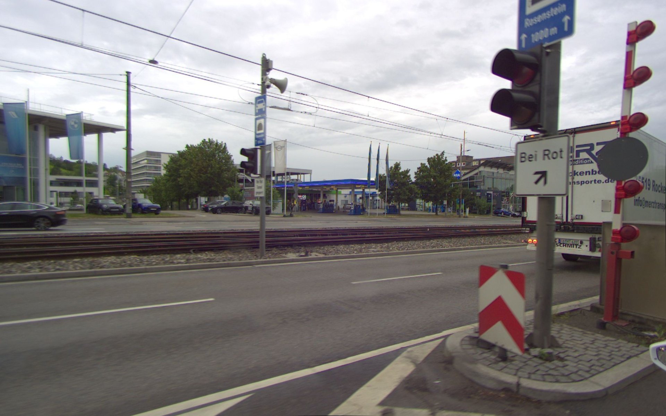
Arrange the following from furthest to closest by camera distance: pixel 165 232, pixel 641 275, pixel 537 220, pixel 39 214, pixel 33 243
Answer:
1. pixel 39 214
2. pixel 165 232
3. pixel 33 243
4. pixel 537 220
5. pixel 641 275

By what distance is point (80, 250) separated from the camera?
367 inches

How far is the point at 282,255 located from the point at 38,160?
114ft

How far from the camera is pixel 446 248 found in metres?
15.0

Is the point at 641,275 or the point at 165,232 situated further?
the point at 165,232

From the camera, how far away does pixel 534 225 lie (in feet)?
33.5

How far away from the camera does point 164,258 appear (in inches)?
357

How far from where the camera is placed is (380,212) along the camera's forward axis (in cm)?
5205

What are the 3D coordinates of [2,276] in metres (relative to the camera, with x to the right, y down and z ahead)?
(-6.73, 1.28, 6.90)

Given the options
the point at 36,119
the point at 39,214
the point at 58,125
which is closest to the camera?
the point at 39,214

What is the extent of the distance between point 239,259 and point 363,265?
355 cm

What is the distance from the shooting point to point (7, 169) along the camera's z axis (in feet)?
102

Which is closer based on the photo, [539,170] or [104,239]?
[539,170]

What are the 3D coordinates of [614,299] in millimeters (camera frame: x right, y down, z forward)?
(4086, 1246, 5004)

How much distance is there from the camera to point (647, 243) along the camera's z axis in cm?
482

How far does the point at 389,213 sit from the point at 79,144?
38.3 metres

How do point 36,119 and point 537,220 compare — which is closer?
point 537,220

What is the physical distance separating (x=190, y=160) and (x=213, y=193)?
7490 millimetres

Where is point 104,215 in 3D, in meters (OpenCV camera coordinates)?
(-18.02, 0.36, 26.65)

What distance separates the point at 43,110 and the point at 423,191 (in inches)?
1941

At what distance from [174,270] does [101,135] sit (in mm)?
37501

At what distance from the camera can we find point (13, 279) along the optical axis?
22.3ft

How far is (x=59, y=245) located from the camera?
389 inches
